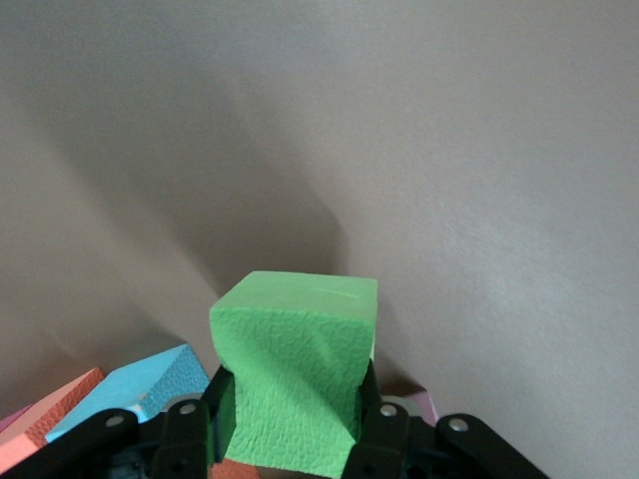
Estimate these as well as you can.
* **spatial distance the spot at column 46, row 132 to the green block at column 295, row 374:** 19.9 centimeters
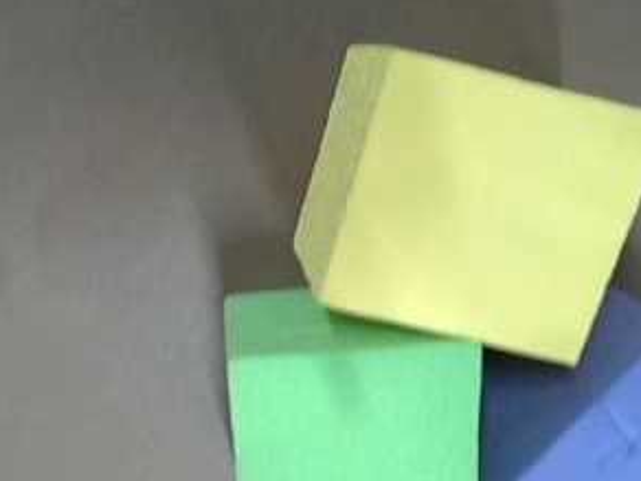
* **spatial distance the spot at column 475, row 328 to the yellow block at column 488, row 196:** 3.1 centimeters
